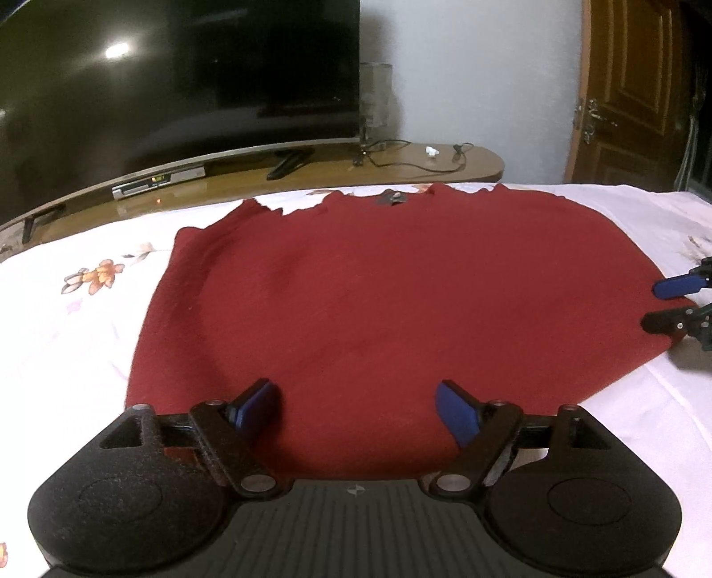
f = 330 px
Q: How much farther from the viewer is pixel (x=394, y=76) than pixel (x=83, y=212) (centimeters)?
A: Approx. 22 centimeters.
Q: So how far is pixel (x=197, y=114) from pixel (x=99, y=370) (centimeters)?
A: Approx. 66 centimeters.
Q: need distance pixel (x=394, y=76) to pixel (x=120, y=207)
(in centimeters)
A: Approx. 85 centimeters.
